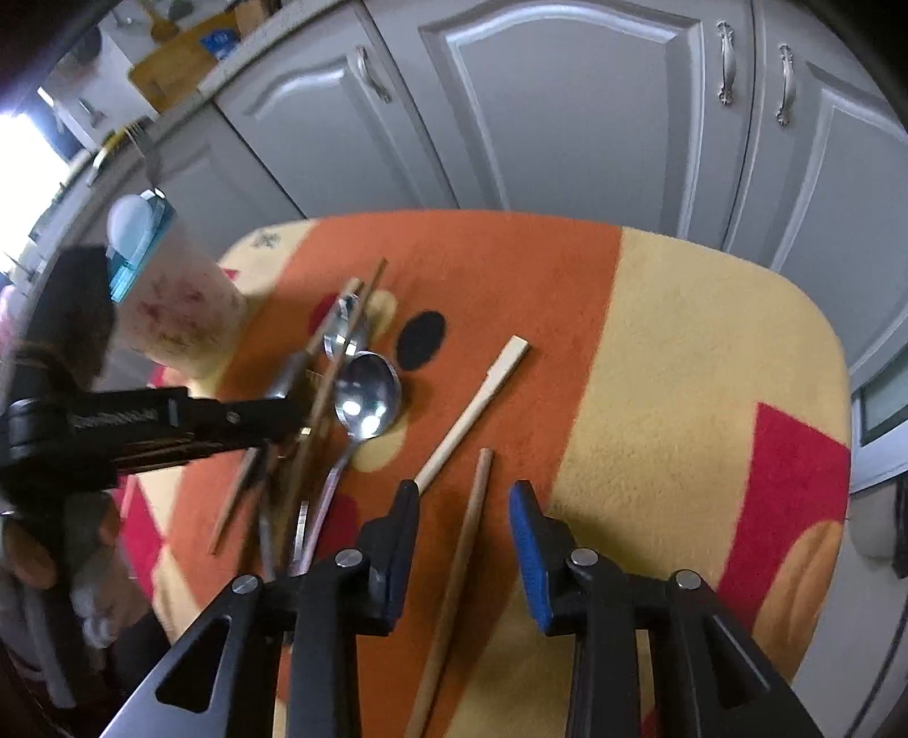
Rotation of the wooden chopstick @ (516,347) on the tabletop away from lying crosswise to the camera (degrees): 51 degrees
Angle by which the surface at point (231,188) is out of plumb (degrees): 1 degree
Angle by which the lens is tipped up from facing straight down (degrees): 33 degrees
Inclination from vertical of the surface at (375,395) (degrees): 67 degrees
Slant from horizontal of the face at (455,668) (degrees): 0 degrees
